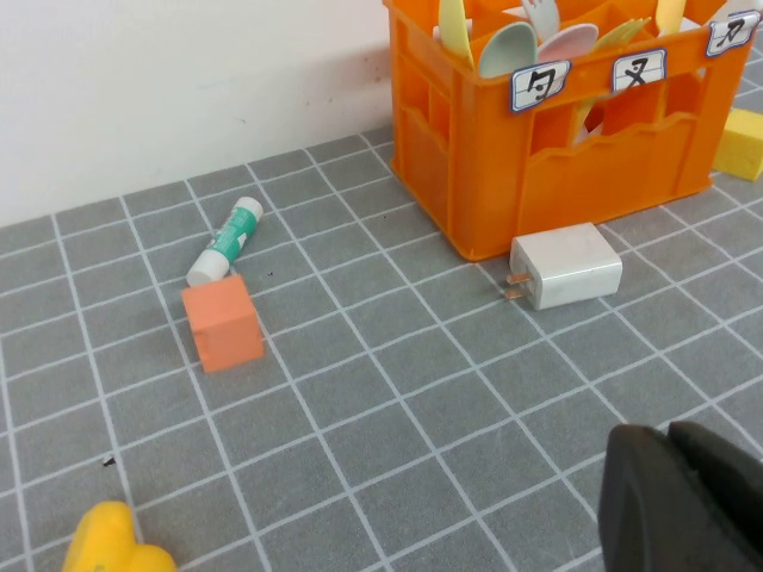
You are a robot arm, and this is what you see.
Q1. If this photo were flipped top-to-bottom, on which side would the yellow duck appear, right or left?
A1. left

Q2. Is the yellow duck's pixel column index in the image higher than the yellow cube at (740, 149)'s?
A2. no

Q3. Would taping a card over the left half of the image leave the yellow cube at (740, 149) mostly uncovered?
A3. yes

